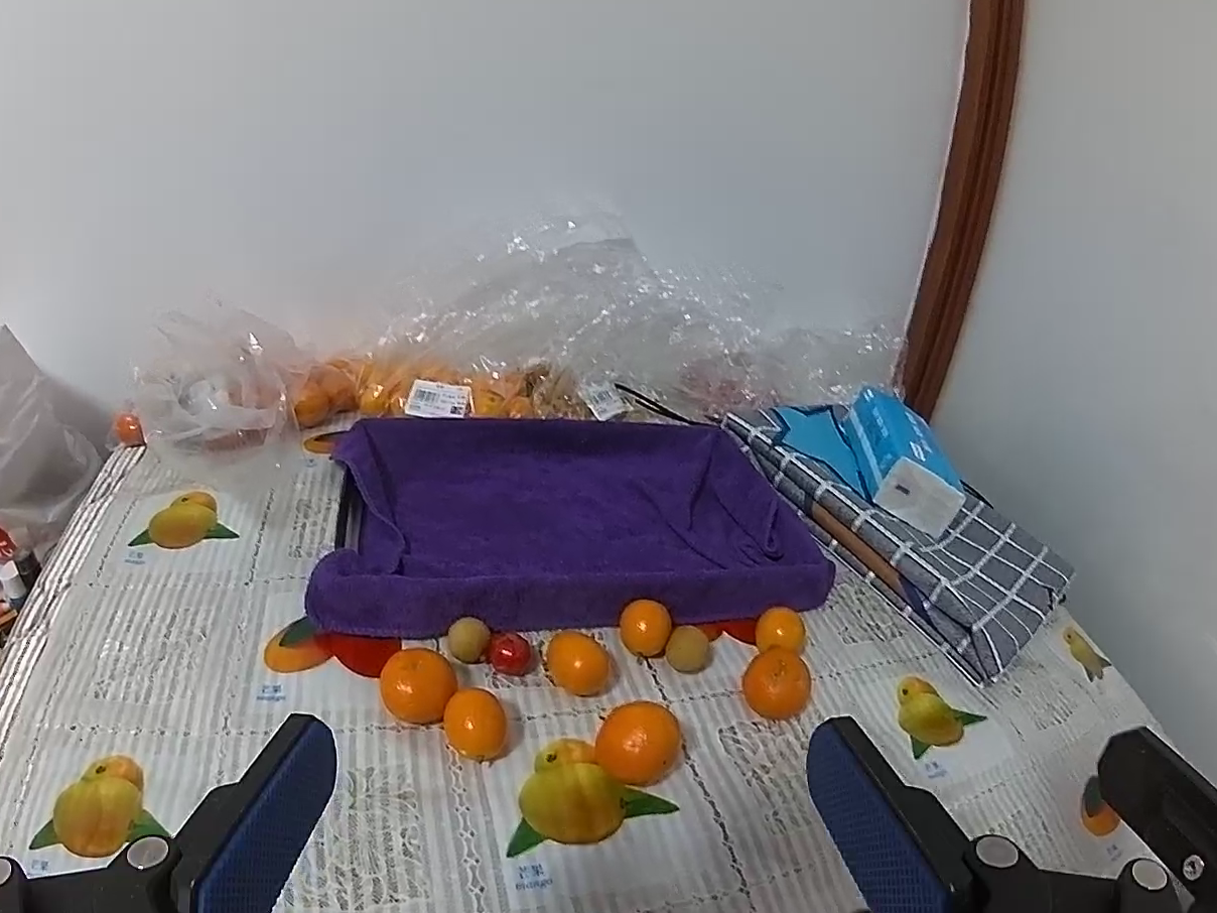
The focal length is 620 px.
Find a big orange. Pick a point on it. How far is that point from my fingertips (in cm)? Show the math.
Where the fingertips would meet: at (571, 711), depth ≈ 13.1 cm
Big orange: at (417, 676), depth ≈ 29.9 cm
Forward = object depth - fingertip depth = 29.9 - 13.1 = 16.8 cm
Right of the fingertips ≈ -7.7 cm
Down from the fingertips ≈ 2.9 cm
Total distance = √(forward² + right² + down²) = √(16.8² + (-7.7)² + 2.9²) = 18.7 cm
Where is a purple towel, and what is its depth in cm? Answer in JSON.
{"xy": [501, 521], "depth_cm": 44.9}
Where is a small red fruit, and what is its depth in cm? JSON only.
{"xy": [507, 653], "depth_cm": 33.6}
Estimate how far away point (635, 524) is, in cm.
46.9
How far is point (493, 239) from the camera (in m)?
0.569
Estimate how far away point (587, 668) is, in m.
0.326
